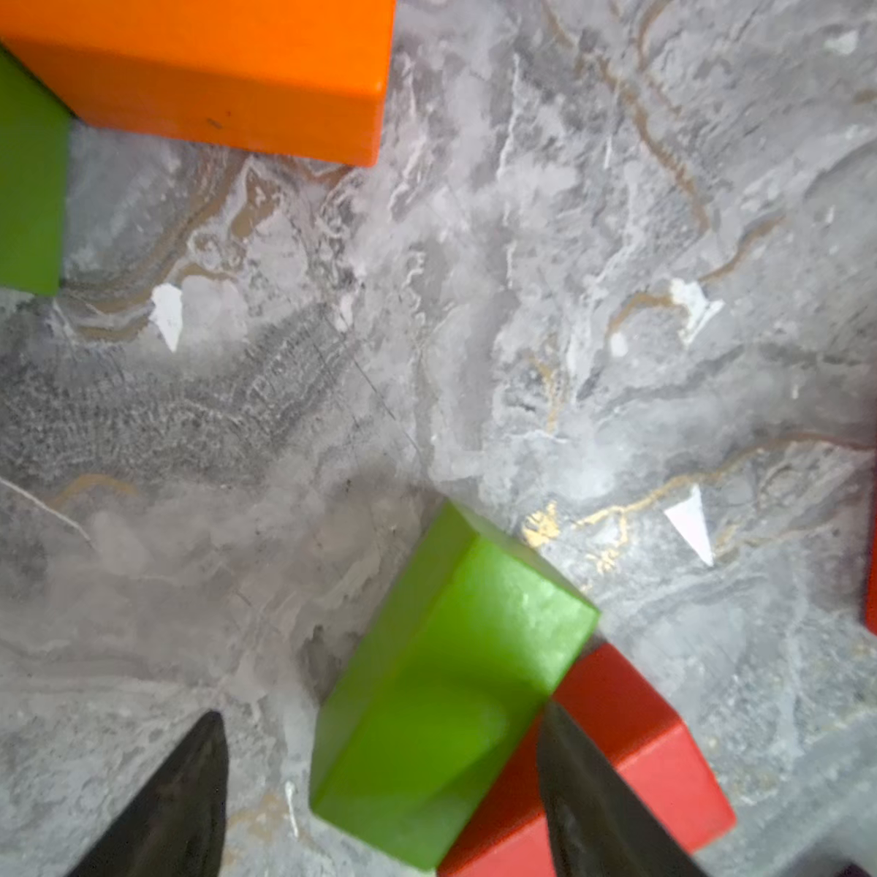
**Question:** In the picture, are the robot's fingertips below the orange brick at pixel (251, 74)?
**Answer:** yes

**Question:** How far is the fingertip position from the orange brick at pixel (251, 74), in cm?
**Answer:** roughly 10.6 centimeters

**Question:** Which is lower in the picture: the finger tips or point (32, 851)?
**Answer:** point (32, 851)

